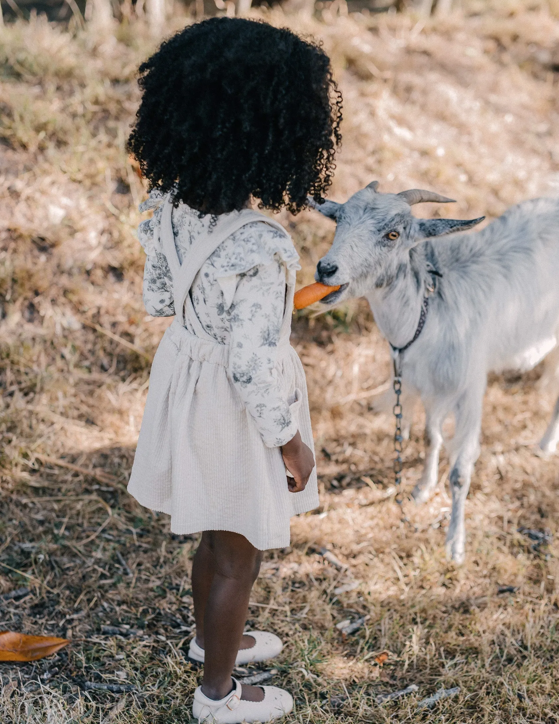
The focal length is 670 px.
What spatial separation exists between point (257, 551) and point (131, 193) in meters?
3.22

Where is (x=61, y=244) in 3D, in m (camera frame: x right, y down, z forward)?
(-1.45, -0.78, 4.41)

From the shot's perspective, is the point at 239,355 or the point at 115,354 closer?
the point at 239,355

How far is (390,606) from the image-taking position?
120 inches

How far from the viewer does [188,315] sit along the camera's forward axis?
1979 mm

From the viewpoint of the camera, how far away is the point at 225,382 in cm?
197

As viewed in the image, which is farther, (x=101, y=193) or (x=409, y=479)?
(x=101, y=193)

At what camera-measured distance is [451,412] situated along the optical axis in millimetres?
3423

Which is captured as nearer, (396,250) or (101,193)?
(396,250)

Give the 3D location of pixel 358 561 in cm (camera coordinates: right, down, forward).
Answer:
(39, 98, 330)

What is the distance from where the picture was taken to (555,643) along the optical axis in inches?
112

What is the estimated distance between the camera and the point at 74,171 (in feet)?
15.2

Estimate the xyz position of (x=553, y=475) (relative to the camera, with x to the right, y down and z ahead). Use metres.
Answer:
(1.62, 0.67, 3.96)

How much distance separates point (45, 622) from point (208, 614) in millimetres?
1084

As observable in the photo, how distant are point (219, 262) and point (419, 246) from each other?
1.81 m

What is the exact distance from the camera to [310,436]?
7.50 feet

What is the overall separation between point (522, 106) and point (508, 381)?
327cm

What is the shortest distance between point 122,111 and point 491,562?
162 inches

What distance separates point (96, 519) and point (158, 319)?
1484mm

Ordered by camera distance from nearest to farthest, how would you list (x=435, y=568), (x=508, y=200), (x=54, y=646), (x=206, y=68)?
(x=206, y=68)
(x=54, y=646)
(x=435, y=568)
(x=508, y=200)

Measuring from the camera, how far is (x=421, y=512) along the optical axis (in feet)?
12.0

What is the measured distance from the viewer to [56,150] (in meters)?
4.77

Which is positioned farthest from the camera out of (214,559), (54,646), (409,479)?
(409,479)
